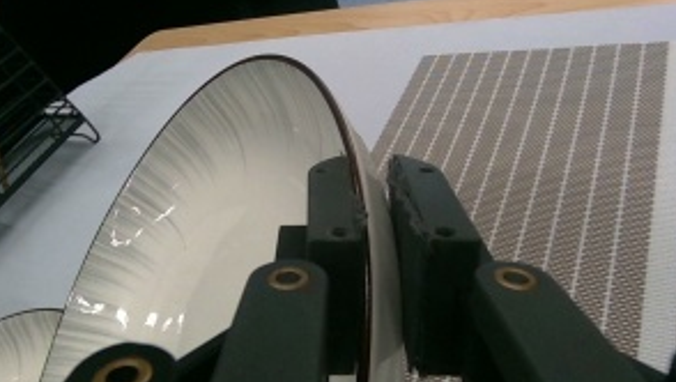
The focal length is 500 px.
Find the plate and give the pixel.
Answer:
(221, 194)

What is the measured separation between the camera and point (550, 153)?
26.0 centimetres

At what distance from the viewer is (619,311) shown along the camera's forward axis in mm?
196

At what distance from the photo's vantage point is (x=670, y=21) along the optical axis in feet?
0.964

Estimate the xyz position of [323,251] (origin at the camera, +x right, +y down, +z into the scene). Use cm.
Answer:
(-0.2, 0.9, 7.8)

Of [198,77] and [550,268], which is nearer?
[550,268]

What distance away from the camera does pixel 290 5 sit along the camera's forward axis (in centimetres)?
155.3

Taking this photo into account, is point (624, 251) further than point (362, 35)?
No

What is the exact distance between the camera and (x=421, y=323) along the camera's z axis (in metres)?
0.079

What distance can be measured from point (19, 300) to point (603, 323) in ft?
1.172

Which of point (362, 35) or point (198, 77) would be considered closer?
point (362, 35)

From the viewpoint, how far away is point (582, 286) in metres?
0.208

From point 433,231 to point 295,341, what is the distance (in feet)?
0.097

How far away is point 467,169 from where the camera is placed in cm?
27.4

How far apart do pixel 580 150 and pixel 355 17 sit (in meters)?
0.294

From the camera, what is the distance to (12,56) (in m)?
0.392

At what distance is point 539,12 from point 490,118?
14.4 cm

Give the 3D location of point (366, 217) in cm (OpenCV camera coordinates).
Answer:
(0.5, 0.4, 8.6)
